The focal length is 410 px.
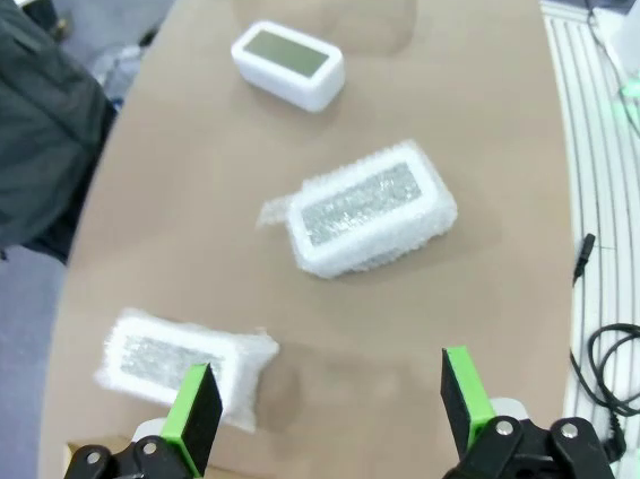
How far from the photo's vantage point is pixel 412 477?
337 mm

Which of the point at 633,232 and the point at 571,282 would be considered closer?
the point at 571,282

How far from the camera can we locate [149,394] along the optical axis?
13.52 inches

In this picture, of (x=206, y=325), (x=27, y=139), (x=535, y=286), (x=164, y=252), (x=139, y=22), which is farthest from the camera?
(x=139, y=22)

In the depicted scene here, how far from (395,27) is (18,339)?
76.54 inches

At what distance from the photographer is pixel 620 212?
51.0 cm

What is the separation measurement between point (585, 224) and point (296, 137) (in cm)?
42.5

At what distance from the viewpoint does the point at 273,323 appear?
1.333 ft

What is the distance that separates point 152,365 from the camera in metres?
0.353

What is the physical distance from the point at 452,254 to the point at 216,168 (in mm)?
285

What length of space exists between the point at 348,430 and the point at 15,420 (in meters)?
1.877

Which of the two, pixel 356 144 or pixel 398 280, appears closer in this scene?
pixel 398 280

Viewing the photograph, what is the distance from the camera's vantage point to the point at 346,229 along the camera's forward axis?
36.3cm

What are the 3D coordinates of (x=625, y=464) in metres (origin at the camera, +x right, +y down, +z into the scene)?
(0.423, 0.308, 0.389)

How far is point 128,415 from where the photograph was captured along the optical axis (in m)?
0.397

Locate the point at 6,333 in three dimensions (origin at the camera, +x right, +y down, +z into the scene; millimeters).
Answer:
(-1504, 438, 1520)

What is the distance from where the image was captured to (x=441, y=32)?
0.491 m
